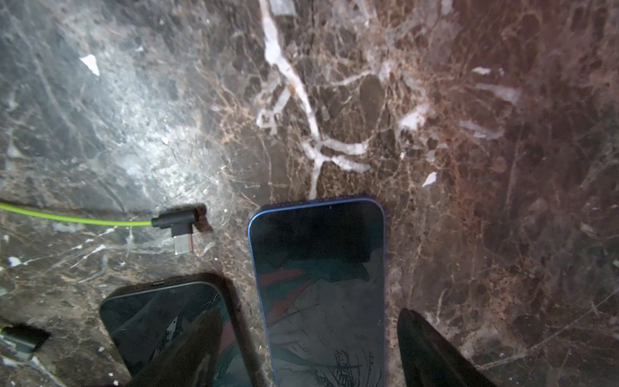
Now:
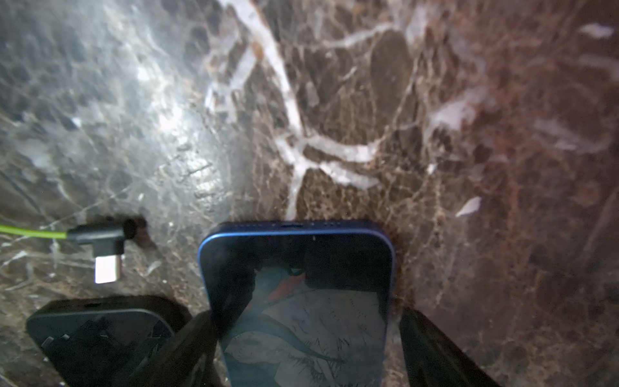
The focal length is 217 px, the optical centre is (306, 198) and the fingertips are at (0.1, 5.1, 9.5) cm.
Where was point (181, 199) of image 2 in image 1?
[235, 190]
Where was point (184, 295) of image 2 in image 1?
[231, 269]
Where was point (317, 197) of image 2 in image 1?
[330, 181]
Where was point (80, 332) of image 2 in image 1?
[144, 309]
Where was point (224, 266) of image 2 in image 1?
[267, 236]
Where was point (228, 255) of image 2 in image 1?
[270, 226]
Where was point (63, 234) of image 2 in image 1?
[147, 222]
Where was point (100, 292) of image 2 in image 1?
[161, 275]
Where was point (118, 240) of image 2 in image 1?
[190, 222]
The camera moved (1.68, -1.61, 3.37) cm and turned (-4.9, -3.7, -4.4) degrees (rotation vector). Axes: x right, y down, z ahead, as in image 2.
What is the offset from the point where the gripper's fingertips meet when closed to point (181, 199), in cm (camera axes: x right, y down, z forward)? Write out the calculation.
Match in image 1: (235, 190)
Lens distortion: small
Corrected for the turn = (235, 190) rotated by (4.9, 3.7, 4.4) degrees = (251, 167)
Shift in x = 251 - 181 = 70 px
Pixels from centre = 251 - 306 = -55 px
Depth = (focal length × move right - pixels from centre × move ahead) / shift = (217 × 1.68 - (-55) × 3.37) / 70 = (364.56 - (-185.35)) / 70 = 549.91 / 70 = 7.9 cm
Right of the camera = (x - centre x) × depth / focal length = (181 - 306) × 7.9 / 217 = -4.6 cm
Down from the camera = (y - centre y) × depth / focal length = (199 - 198) × 7.9 / 217 = 0.0 cm
Offset = (right, down, depth) - fingertips = (-4.6, 0.0, 7.9) - (0.1, 5.1, 9.5) = (-4.7, -5.1, -1.6) cm
Between the fingers? no
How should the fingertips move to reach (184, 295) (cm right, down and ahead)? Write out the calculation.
Match in image 1: (231, 269)
Lens distortion: small
Corrected for the turn = (231, 269) rotated by (4.9, 3.7, 4.4) degrees = (244, 243)
Shift in x = 244 - 184 = 60 px
Pixels from centre = 244 - 306 = -62 px
Depth = (focal length × move right - pixels from centre × move ahead) / shift = (217 × 1.68 - (-62) × 3.37) / 60 = (364.56 - (-208.94)) / 60 = 573.5 / 60 = 9.6 cm
Right of the camera ≈ -5.4 cm
Down from the camera ≈ 4.0 cm
Offset = (right, down, depth) - fingertips = (-5.4, 4.0, 9.6) - (0.1, 5.1, 9.5) = (-5.5, -1.1, 0.1) cm
Between the fingers? no
